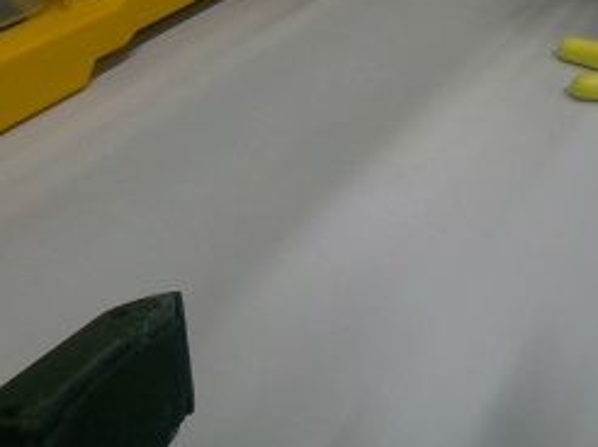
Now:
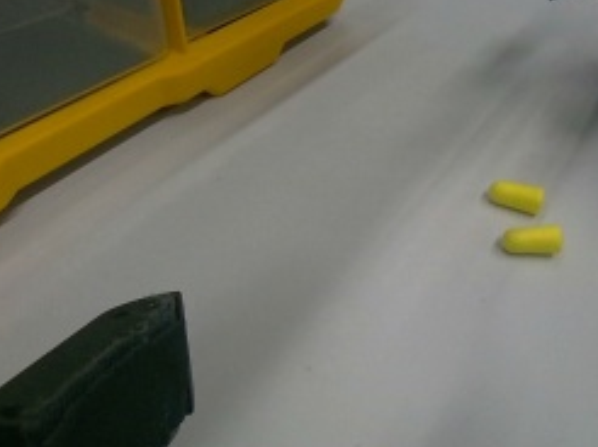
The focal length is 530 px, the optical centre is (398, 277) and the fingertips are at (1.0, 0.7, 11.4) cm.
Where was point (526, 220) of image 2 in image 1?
[594, 72]
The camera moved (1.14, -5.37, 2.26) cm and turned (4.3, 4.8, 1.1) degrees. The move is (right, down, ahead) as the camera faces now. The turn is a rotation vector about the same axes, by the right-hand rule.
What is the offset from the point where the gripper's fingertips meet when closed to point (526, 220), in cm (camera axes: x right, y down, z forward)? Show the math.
In image 1: (594, 72)
Lens distortion: small
With the camera's turn undone = (594, 72) rotated by (-4.3, -4.8, -1.1) degrees = (537, 118)
Disparity in y = 118 - 220 = -102 px
Pixels from centre = 118 - 277 = -159 px
Depth = (focal length * move down - pixels from centre * move ahead) / disparity = (530 * (-5.37) - (-159) * 2.26) / (-102) = (-2846.1 - (-359.34)) / (-102) = -2486.76 / (-102) = 24.4 cm
Right of the camera = (x - centre x) * depth / focal length = (526 - 398) * 24.4 / 530 = 5.9 cm
Down from the camera = (y - centre y) * depth / focal length = (220 - 277) * 24.4 / 530 = -2.6 cm
Offset = (right, down, depth) - fingertips = (5.9, -2.6, 24.4) - (1.0, 0.7, 11.4) = (4.9, -3.3, 13.0) cm
Between the fingers? no
